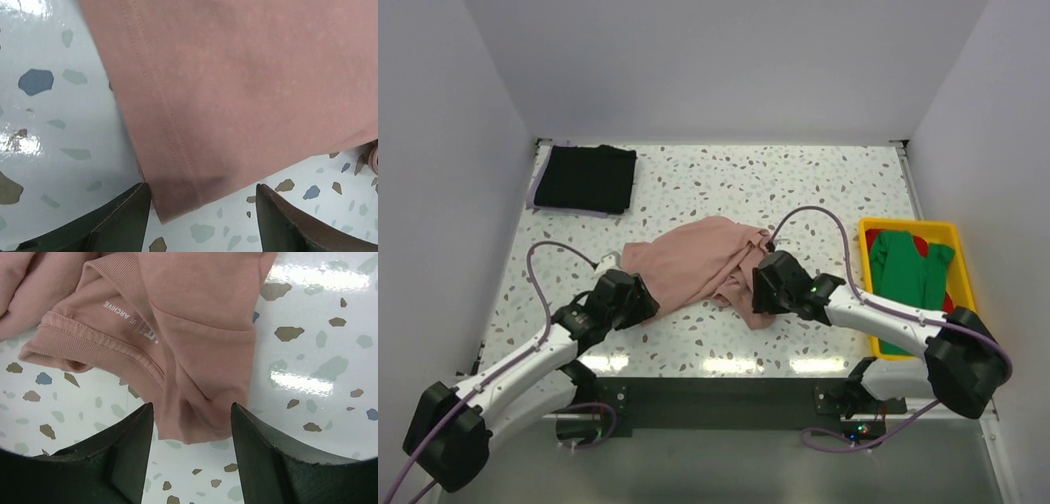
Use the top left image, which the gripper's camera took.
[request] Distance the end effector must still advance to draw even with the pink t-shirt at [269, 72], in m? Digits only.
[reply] 0.06
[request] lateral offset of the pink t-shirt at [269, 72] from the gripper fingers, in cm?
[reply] right 4
